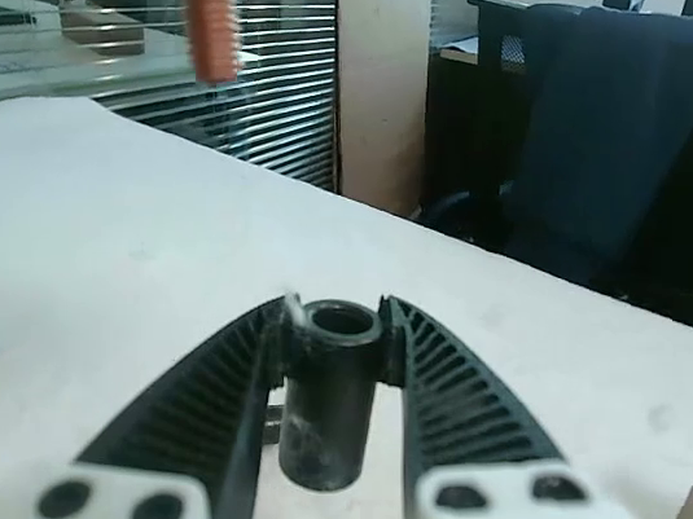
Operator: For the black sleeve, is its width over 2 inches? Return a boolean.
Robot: False
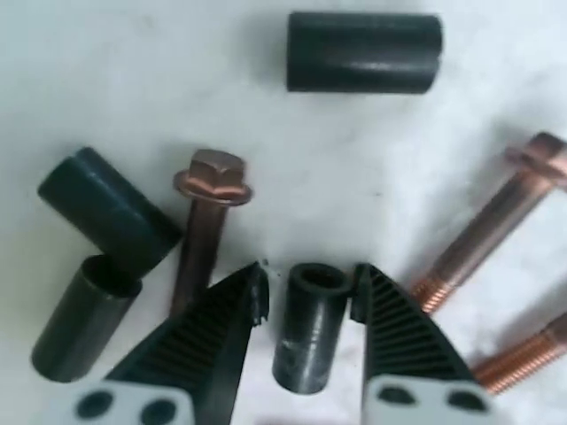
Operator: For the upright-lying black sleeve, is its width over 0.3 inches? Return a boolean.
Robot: True
